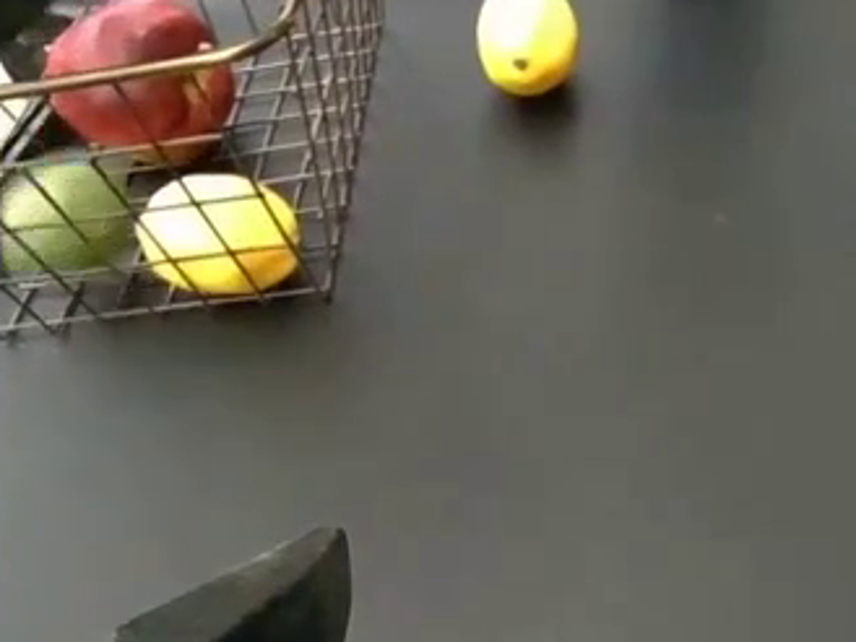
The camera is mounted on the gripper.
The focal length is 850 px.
Prompt: If you crop this photo a little at a time from the bottom edge, which of the red apple or the lemon gets cut off first?
Response: The lemon.

Prompt: Someone sees this photo reflected in a mirror. Which half, right or left, should they look at to find the red apple?
Response: Right.

